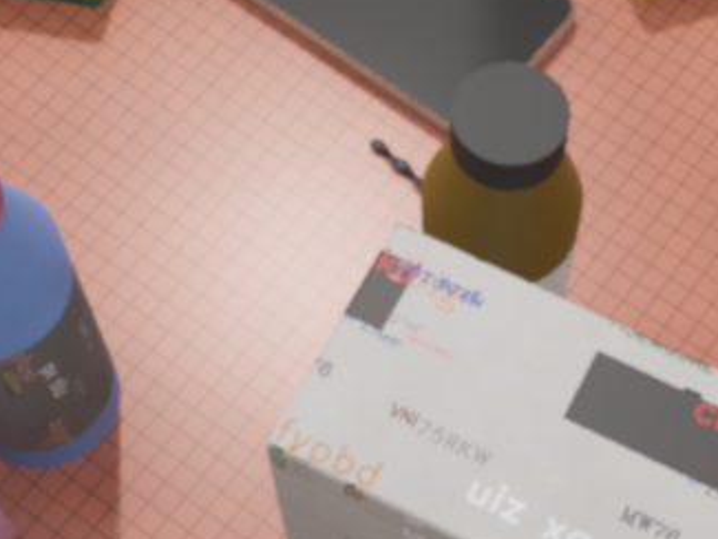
Input: Tell me which of the box seen at (540, 513) and pixel (451, 235) is more distant from the lens.
Output: pixel (451, 235)
Input: From the viewpoint of this shot, is pixel (491, 175) under 30 cm away? Return a boolean.
Output: false
Input: is pixel (7, 522) closer than 100 cm to the camera
Return a boolean.
Output: true
Input: How far is pixel (548, 259) from me, looking through this camera, in cm?
Output: 44.3 cm
Input: Could you check which is nearer to the camera, pixel (400, 193) or pixel (507, 228)?
Output: pixel (507, 228)
Input: Is pixel (478, 38) more than 30 cm from where the picture was taken? Return a boolean.
Output: true
